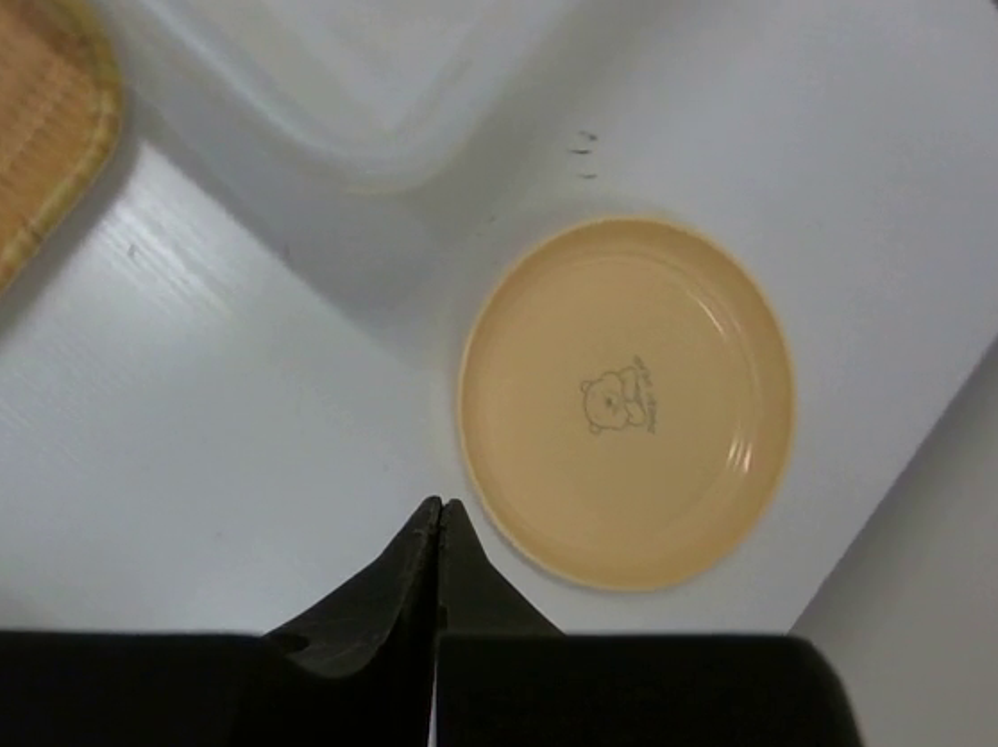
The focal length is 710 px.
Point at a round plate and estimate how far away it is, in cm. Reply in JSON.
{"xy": [626, 383], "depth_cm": 39.2}
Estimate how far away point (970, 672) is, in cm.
35.9
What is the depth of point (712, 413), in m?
0.406
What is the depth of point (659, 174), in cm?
39.7
